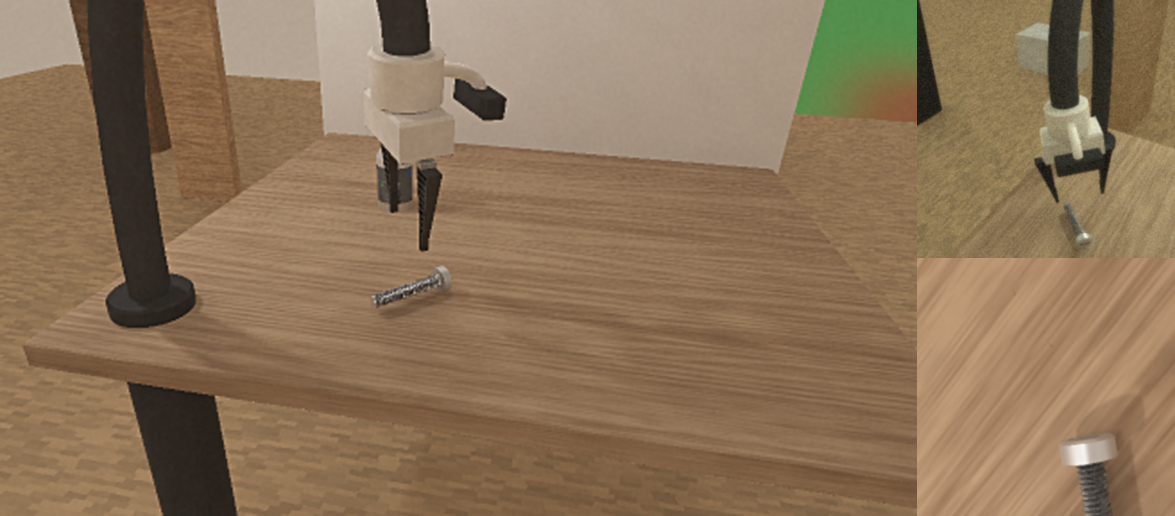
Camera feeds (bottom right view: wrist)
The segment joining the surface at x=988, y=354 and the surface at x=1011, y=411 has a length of 0.04 metres.
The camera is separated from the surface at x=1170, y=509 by 0.21 metres.
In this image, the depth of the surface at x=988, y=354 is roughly 0.23 metres.
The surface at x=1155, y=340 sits 0.21 metres from the camera.
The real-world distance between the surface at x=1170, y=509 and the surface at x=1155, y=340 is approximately 0.10 metres.
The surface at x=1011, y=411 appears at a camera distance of 0.23 metres.
